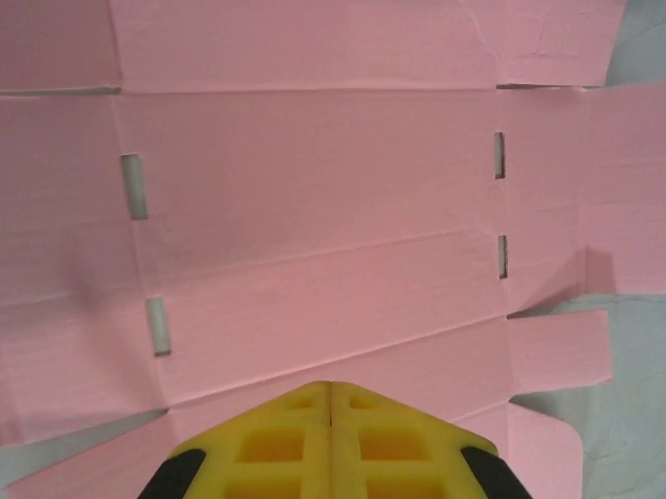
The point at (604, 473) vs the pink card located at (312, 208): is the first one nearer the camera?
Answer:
No
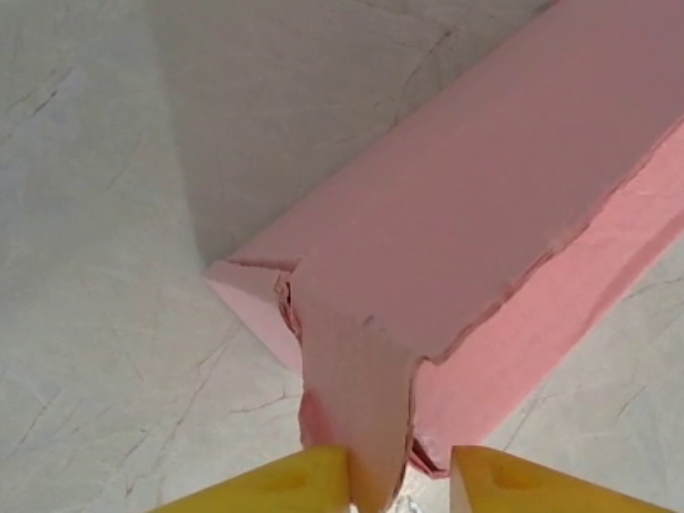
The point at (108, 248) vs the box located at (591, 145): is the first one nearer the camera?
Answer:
No
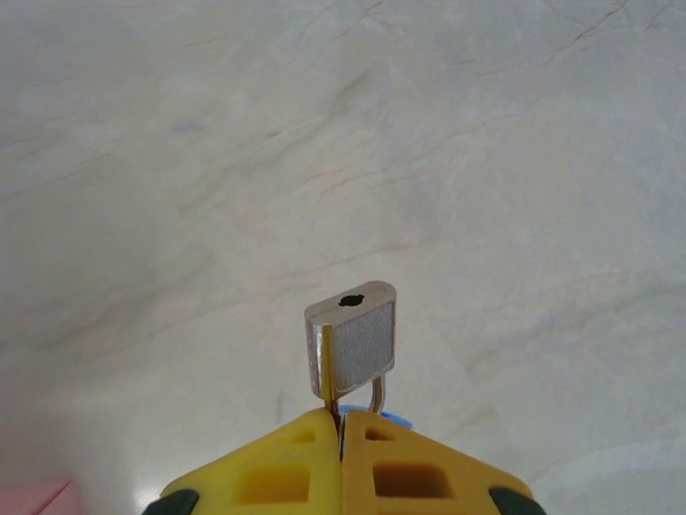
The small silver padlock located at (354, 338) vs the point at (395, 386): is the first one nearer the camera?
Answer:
Yes
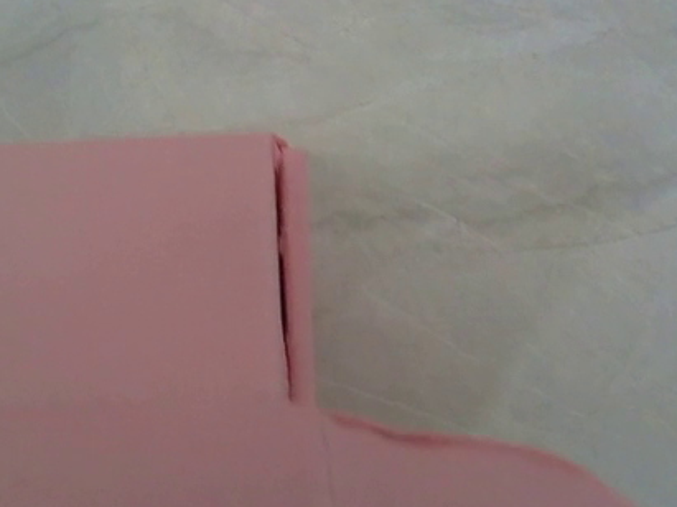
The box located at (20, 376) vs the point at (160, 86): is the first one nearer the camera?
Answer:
Yes
